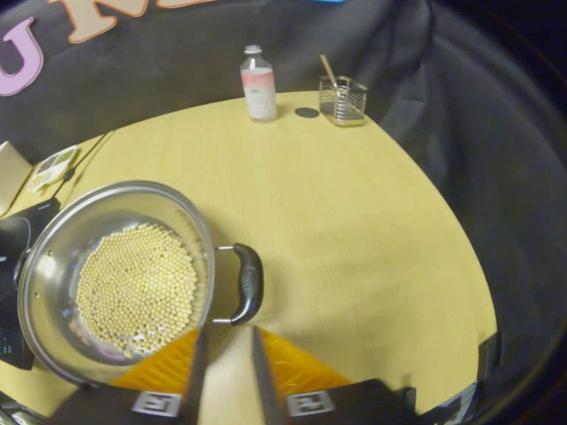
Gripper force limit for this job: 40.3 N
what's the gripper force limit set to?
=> The gripper force limit is 40.3 N.
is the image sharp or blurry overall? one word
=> Blurry
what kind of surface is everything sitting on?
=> It's a light yellowish wood-look tabletop with a curved edge.
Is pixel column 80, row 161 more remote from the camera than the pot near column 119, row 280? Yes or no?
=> Yes.
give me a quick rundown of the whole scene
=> A wide metal pot holding a layer of small pale round balls sits at the left, partly over a flat black appliance. A bottle with a pink and white look and a small wire basket with a stick in it stand near the back. Dark fabric hangs behind, with some colourful cut-out letters at the top left, and orange gripper fingers show at the bottom.
